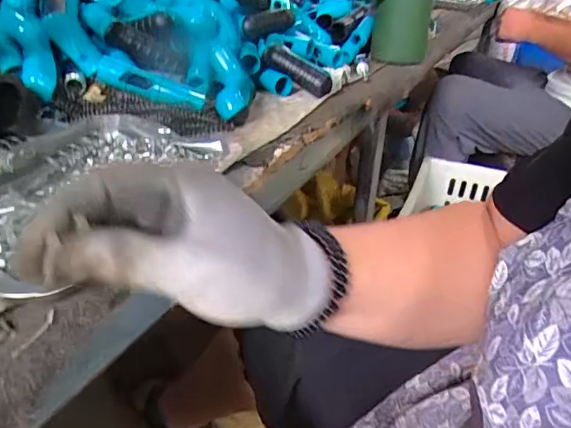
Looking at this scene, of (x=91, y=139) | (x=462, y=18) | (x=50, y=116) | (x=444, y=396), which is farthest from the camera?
(x=462, y=18)

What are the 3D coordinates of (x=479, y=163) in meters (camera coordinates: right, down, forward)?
(0.481, -0.126, 1.210)

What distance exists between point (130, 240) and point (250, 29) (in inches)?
22.09

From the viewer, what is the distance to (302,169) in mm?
585

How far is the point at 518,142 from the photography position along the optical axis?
1.187m

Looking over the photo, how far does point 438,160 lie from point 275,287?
1020mm

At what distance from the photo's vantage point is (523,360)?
0.213 metres

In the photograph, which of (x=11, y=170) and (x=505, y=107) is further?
(x=505, y=107)

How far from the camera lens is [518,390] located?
210 mm

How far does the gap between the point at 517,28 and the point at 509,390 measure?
1188mm

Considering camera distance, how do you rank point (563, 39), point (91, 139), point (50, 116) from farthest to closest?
point (563, 39)
point (50, 116)
point (91, 139)

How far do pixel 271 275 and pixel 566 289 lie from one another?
0.439 ft

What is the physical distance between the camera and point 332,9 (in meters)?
0.939

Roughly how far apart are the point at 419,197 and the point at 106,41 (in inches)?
32.46

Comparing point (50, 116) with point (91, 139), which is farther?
point (50, 116)

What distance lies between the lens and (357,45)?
2.903ft

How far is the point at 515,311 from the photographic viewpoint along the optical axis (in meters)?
0.236

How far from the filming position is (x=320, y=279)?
0.878 feet

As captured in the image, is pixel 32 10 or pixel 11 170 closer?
pixel 11 170

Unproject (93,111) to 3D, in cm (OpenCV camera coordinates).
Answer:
(-20.6, -11.0, 52.7)

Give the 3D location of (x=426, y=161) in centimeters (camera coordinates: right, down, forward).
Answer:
(34.2, -12.7, 118.0)

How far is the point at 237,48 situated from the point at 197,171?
497 mm

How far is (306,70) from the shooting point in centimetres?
68.9
